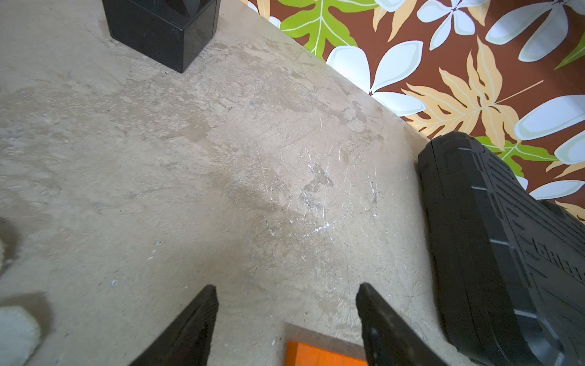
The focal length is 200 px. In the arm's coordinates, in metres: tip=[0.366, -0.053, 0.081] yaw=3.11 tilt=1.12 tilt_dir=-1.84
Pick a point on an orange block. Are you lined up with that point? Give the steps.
Orange block: pixel (303, 355)
Where the gripper would land if it went straight down: (247, 307)
Offset right in the image ≈ 0.038 m
Offset up in the image ≈ -0.026 m
Image right, in the arm's axes = (cos(yaw), sin(yaw)) = (cos(3.11), sin(3.11)) = (-1.000, 0.032)
Image up, in the arm's axes = (-sin(yaw), cos(yaw)) = (-0.032, -1.000)
Move = offset right * image right + offset up * image up = 0.038 * (-1.000, 0.032) + (-0.026) * (-0.032, -1.000) = (-0.037, 0.027) m
Target = tip + move = (0.366, -0.053) + (-0.037, 0.027) = (0.329, -0.026) m
Distance to move = sqrt((-0.037)^2 + 0.027^2) = 0.046 m
Lined up (within 0.02 m)? 0.046 >= 0.02, so no
